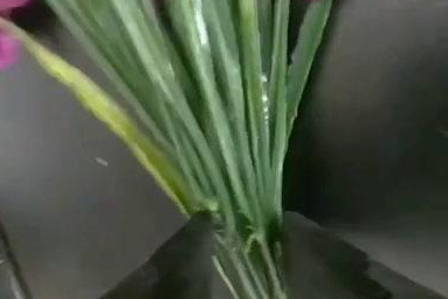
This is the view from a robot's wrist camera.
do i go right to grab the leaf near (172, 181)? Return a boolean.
False
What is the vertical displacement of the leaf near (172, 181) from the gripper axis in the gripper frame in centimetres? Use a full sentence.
Seen from the wrist camera, the leaf near (172, 181) sits off the gripper axis vertically, at 1.3 centimetres up.
